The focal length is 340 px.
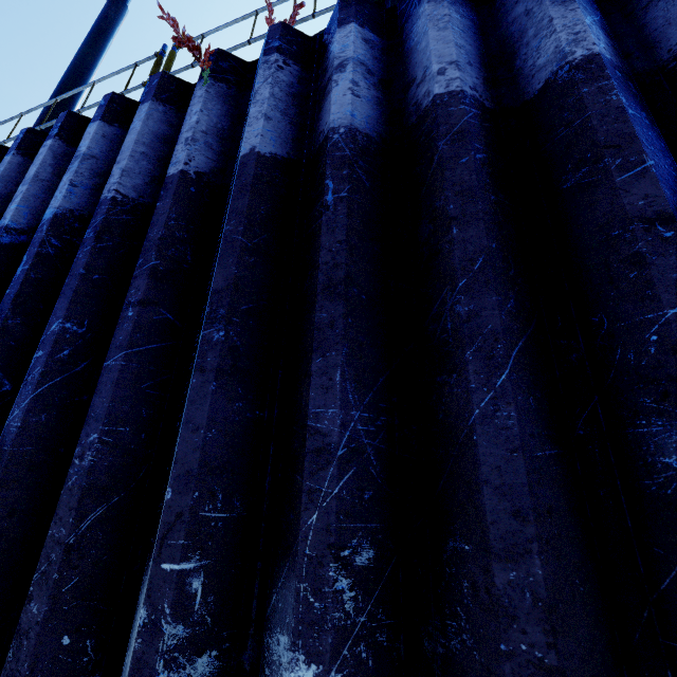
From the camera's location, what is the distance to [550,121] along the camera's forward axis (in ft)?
4.41

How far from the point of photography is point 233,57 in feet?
7.95

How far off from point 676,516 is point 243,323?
1411 mm

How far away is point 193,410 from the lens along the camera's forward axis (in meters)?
1.24

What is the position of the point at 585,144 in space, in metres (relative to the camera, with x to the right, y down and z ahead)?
(0.87, -0.68, 1.19)

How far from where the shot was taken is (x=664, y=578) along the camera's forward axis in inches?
30.9

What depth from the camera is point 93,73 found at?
5.91 metres

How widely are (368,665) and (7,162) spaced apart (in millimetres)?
4154

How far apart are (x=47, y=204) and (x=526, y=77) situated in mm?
3175

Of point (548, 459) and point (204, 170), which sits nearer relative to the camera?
point (548, 459)

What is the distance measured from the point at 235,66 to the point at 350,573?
307 centimetres

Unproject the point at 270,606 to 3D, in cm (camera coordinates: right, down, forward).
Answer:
(-21, 81, 102)

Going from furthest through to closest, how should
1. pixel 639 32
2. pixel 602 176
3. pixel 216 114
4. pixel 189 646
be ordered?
pixel 216 114 → pixel 639 32 → pixel 602 176 → pixel 189 646

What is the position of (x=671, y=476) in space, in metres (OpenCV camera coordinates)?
(0.80, 0.33, 0.81)

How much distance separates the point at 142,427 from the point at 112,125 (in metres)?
2.50

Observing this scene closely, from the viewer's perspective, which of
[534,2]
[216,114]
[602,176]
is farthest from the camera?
[216,114]

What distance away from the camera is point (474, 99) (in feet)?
4.85

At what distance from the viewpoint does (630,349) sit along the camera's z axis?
940 mm

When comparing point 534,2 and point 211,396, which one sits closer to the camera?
point 211,396

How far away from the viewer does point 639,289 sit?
955mm

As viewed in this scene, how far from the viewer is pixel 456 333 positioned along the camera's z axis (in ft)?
3.51

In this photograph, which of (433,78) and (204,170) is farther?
(204,170)

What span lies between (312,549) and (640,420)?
0.94 m
